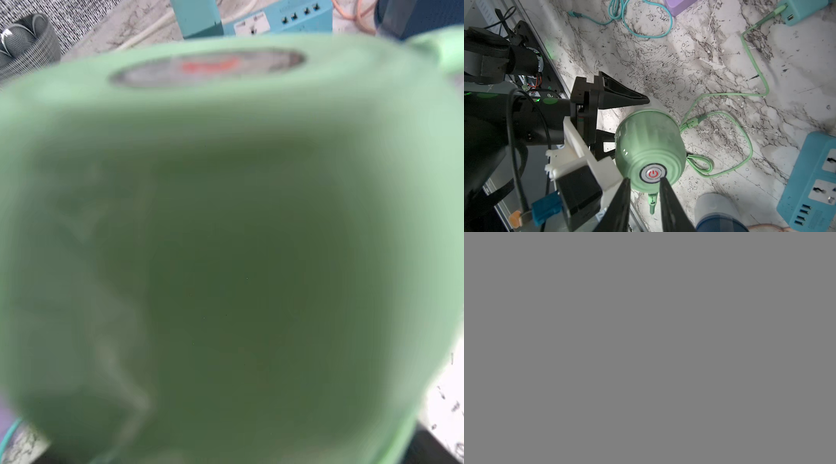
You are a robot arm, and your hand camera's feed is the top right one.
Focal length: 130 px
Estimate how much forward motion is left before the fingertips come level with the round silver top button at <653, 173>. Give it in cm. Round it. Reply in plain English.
That'd be 3 centimetres.

